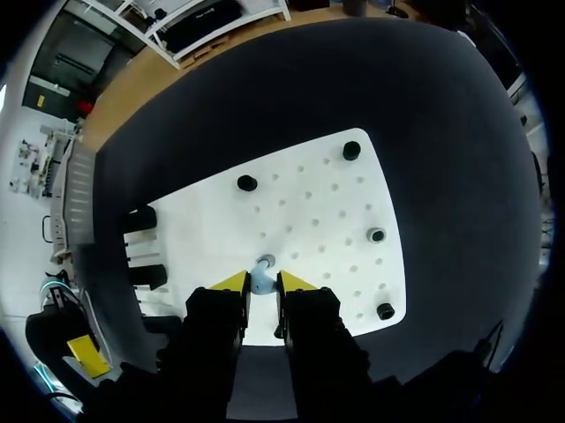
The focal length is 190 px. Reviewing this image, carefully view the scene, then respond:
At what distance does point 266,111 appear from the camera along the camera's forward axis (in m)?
0.156

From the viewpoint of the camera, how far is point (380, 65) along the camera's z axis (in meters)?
0.126

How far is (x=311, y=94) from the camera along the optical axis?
0.144 meters

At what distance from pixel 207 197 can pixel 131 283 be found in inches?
5.47

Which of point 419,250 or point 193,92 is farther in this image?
point 193,92

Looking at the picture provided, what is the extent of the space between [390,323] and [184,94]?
33.3cm

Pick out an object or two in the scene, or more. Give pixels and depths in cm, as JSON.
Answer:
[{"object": "pale earbud", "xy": [262, 267], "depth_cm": 11.1}]

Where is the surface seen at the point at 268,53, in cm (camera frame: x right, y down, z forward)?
(-0.2, -17.8, 16.4)

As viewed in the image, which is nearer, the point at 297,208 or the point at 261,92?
the point at 297,208

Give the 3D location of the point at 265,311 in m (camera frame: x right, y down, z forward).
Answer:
(-0.004, 0.086, 0.135)

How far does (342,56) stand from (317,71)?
39 mm

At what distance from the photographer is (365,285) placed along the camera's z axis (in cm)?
11.6

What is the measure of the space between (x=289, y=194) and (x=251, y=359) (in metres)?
0.164

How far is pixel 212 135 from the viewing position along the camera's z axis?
0.170m

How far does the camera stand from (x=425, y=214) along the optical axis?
0.109m

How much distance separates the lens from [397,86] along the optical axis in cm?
12.0

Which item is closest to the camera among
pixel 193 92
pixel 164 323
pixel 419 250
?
pixel 419 250

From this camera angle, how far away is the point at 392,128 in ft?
0.399
